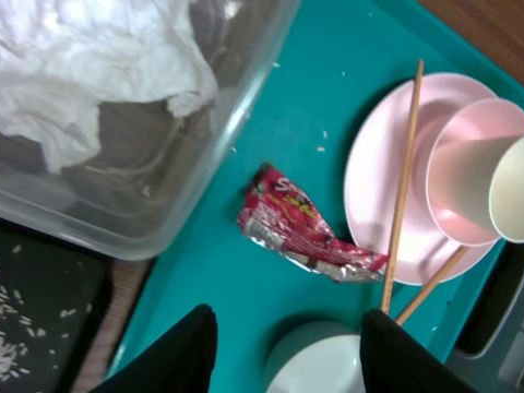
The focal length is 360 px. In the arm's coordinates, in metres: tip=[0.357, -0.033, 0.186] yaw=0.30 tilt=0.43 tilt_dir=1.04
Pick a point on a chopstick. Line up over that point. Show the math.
Chopstick: pixel (400, 211)
Where the gripper would land: (210, 200)
Offset right in the image ≈ 0.148 m
Offset up in the image ≈ -0.010 m
Image right, in the arm's axes = (cos(yaw), sin(yaw)) = (cos(0.30), sin(0.30)) = (0.955, 0.296)
Image up, in the arm's axes = (-sin(yaw), cos(yaw)) = (-0.296, 0.955)
Move = offset right · image right + offset up · image up = 0.148 · (0.955, 0.296) + (-0.010) · (-0.296, 0.955) = (0.144, 0.034) m
Goal = tip + move = (0.357, -0.033) + (0.144, 0.034) = (0.501, 0.001) m
Distance to move = √(0.144² + 0.034²) = 0.148 m
Lined up already (within 0.02 m)? 0.148 ≥ 0.02, so no
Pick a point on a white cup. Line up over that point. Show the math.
White cup: pixel (499, 180)
Where the gripper would land: (210, 200)
Offset right in the image ≈ 0.187 m
Offset up in the image ≈ 0.021 m
Image right, in the arm's axes = (cos(yaw), sin(yaw)) = (cos(0.30), sin(0.30)) = (0.955, 0.296)
Image up, in the arm's axes = (-sin(yaw), cos(yaw)) = (-0.296, 0.955)
Move = offset right · image right + offset up · image up = 0.187 · (0.955, 0.296) + 0.021 · (-0.296, 0.955) = (0.172, 0.075) m
Goal = tip + move = (0.357, -0.033) + (0.172, 0.075) = (0.529, 0.042) m
Distance to move = √(0.172² + 0.075²) = 0.188 m
Lined up already (within 0.02 m)? 0.188 ≥ 0.02, so no
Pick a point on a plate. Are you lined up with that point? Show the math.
Plate: pixel (450, 91)
Where the gripper would land: (210, 200)
Offset right in the image ≈ 0.199 m
Offset up in the image ≈ 0.088 m
Image right, in the arm's axes = (cos(yaw), sin(yaw)) = (cos(0.30), sin(0.30)) = (0.955, 0.296)
Image up, in the arm's axes = (-sin(yaw), cos(yaw)) = (-0.296, 0.955)
Move = offset right · image right + offset up · image up = 0.199 · (0.955, 0.296) + 0.088 · (-0.296, 0.955) = (0.164, 0.143) m
Goal = tip + move = (0.357, -0.033) + (0.164, 0.143) = (0.521, 0.110) m
Distance to move = √(0.164² + 0.143²) = 0.218 m
Lined up (within 0.02 m)? 0.218 ≥ 0.02, so no
